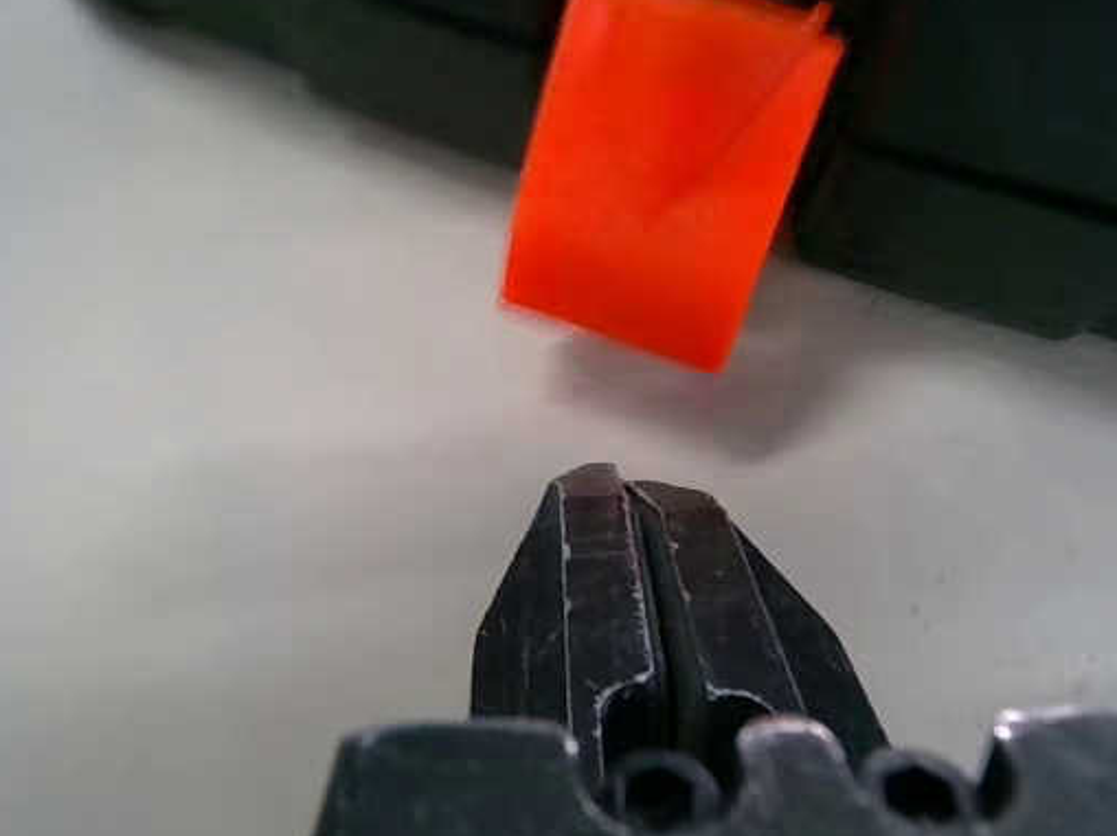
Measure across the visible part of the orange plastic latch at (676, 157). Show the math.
True size ≈ 2.7 cm
Edge pixels: (540, 110), (787, 196)
Size in the image = √((787 - 540)² + (196 - 110)²) = 262 px
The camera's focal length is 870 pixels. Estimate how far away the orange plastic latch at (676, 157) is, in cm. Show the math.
Distance from the camera = focal length · true size / size in the image = 870 · 2.7 / 262 = 9.0 cm
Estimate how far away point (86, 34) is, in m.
0.143
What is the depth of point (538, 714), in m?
0.062
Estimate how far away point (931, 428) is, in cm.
11.7
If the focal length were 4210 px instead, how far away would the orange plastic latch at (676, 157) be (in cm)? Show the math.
Distance from the camera = focal length · true size / size in the image = 4210 · 2.7 / 262 = 43.4 cm
